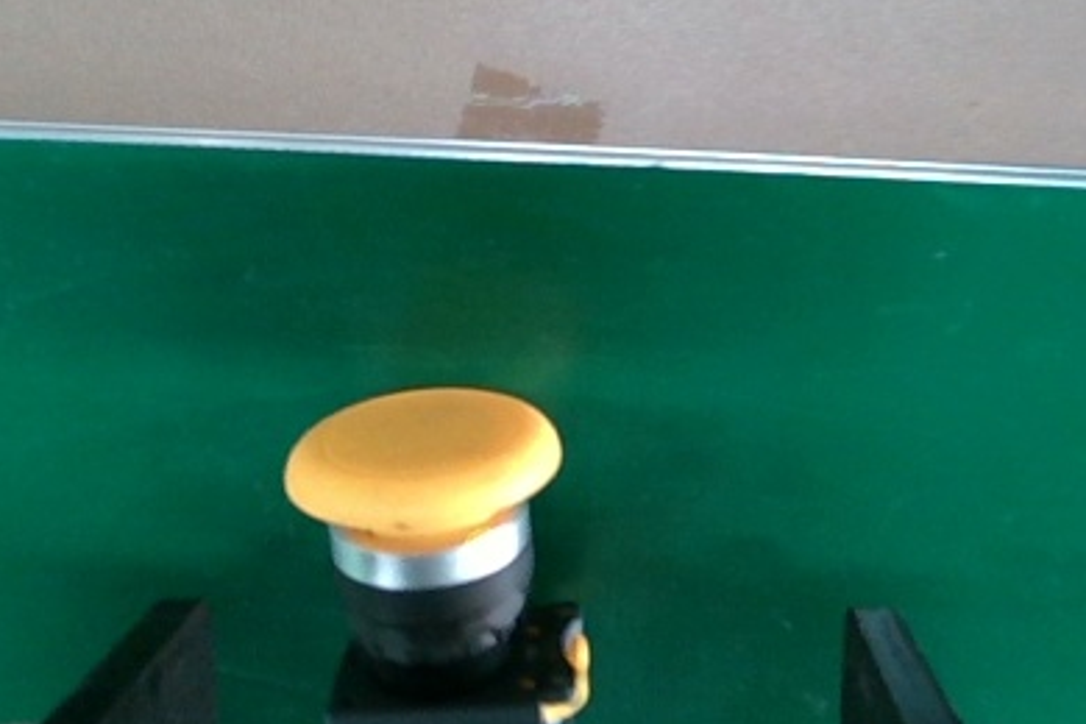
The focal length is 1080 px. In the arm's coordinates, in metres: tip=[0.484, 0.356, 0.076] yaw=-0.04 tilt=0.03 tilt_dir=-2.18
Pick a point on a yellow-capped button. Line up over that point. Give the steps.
Yellow-capped button: at (430, 641)
Spot straight below the gripper: (537, 636)
Offset right in the picture ≈ -0.012 m
Offset up in the picture ≈ 0.010 m
Picture right, in the arm's axes = (cos(yaw), sin(yaw)) = (cos(-0.04), sin(-0.04)) = (0.999, -0.040)
Picture up, in the arm's axes = (-sin(yaw), cos(yaw)) = (0.040, 0.999)
Move = offset right × picture right + offset up × picture up = -0.012 × (0.999, -0.040) + 0.010 × (0.040, 0.999) = (-0.012, 0.010) m
New position = tip + move = (0.484, 0.356) + (-0.012, 0.010) = (0.472, 0.366) m
Distance to move = √((-0.012)² + 0.010²) = 0.016 m
Lined up to begin with (within 0.02 m)? 0.016 < 0.02, so yes
